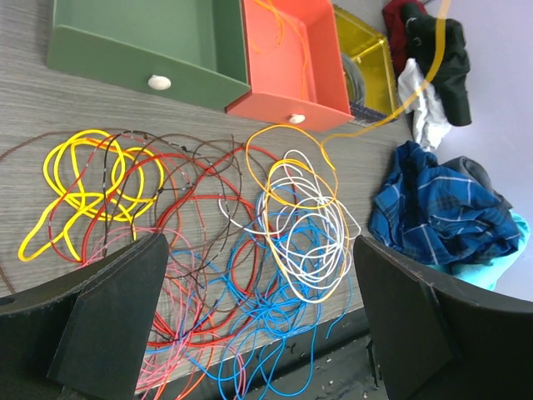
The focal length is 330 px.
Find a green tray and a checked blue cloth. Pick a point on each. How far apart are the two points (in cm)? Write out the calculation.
Green tray: pixel (115, 42), depth ≈ 26.3 cm
Checked blue cloth: pixel (434, 214), depth ≈ 56.1 cm
Gap in the image plane ≈ 43.9 cm
Depth gap = 56.1 - 26.3 = 29.8 cm
Distance = sqrt(gap in the image plane^2 + depth gap^2) = sqrt(43.9^2 + 29.8^2) = 53.1 cm
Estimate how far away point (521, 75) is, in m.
0.68
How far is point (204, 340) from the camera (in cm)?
33.7
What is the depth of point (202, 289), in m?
0.35
